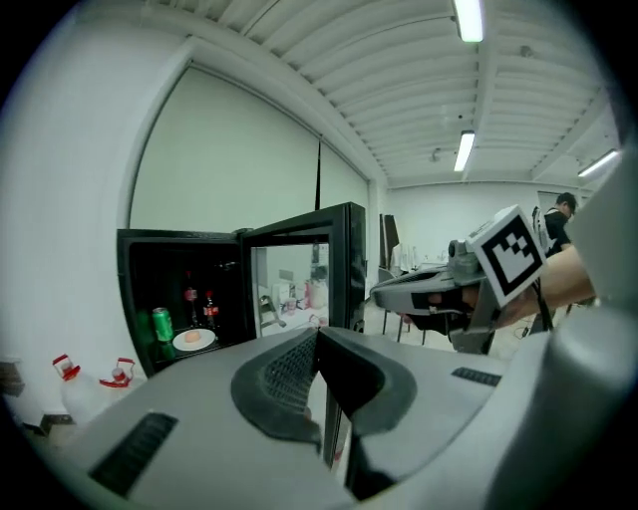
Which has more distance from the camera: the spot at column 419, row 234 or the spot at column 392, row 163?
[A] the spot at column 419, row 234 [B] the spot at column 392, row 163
A
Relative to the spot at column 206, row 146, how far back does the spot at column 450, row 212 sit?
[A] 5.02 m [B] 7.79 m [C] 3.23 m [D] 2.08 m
D
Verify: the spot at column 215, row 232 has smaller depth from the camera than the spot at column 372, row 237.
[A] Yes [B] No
A
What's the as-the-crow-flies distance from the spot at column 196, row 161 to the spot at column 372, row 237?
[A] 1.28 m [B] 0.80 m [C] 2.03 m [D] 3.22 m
D
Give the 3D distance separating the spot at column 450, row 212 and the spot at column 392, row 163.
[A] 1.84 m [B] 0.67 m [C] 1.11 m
A
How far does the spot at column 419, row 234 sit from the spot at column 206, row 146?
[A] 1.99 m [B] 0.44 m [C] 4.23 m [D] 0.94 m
C
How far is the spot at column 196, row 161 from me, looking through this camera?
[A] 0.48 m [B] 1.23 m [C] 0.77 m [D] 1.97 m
C
